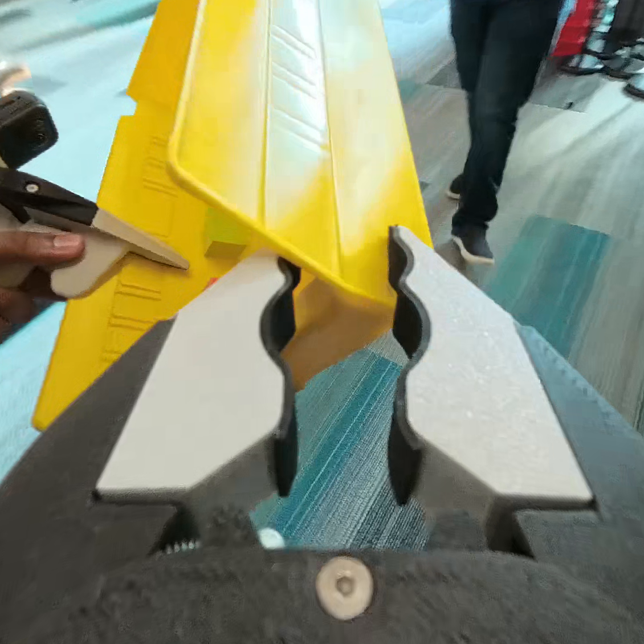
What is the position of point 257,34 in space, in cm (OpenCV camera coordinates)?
(-2.1, -9.6, 14.2)

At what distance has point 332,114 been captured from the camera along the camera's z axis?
15.3 centimetres

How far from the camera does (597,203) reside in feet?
5.951

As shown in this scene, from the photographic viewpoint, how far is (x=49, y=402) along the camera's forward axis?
305mm

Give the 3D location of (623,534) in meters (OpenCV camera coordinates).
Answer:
(0.039, 0.026, 0.060)

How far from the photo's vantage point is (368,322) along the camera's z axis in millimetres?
143

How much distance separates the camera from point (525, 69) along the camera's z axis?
1.225 meters

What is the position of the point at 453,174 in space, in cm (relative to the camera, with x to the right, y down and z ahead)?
(62.1, -70.4, 202.9)

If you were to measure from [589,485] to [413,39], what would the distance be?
366.9 centimetres

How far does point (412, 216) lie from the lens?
16.0 cm

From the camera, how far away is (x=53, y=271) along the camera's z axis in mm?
295

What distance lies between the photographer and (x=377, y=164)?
0.521 ft

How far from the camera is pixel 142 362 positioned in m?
0.087
